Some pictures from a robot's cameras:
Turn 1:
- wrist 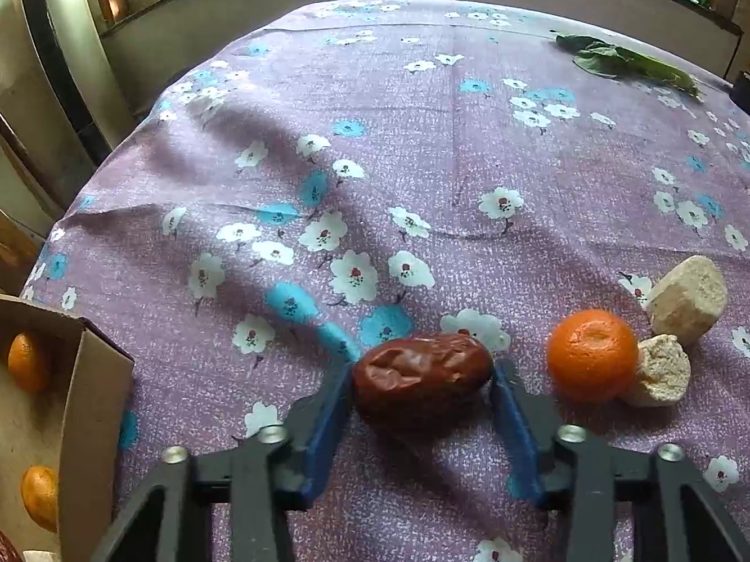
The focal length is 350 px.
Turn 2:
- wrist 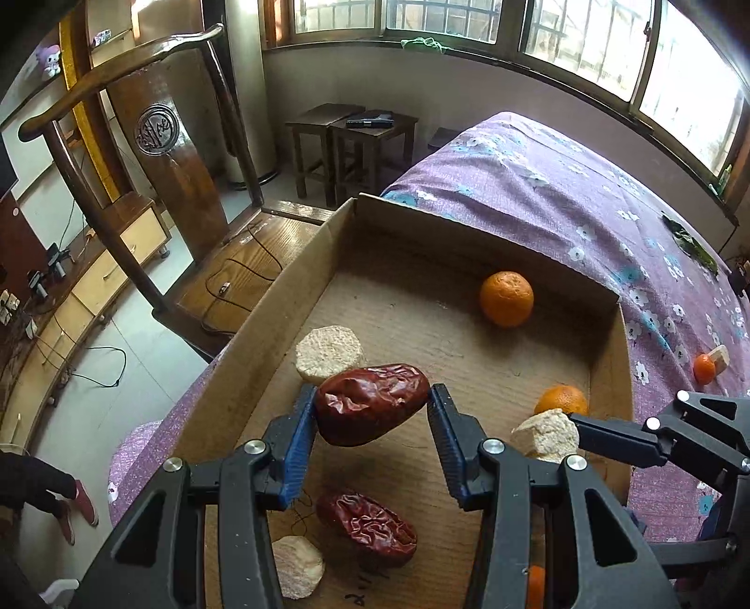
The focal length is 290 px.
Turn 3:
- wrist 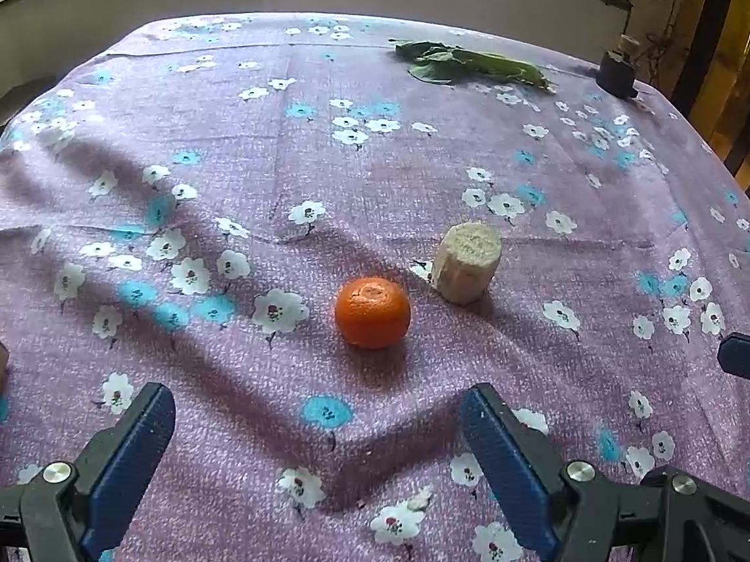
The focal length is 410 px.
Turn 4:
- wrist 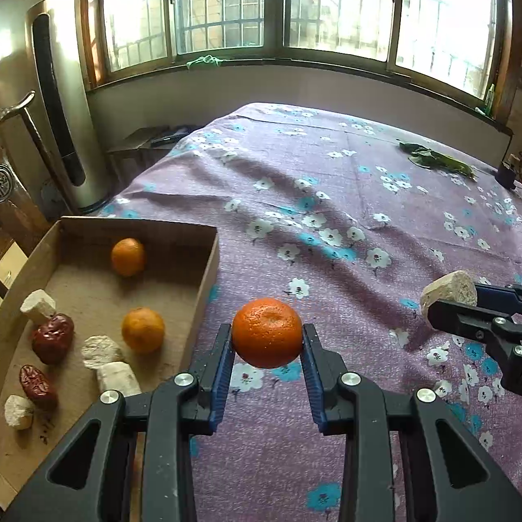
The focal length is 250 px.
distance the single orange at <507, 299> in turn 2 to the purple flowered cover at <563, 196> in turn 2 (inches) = 9.4
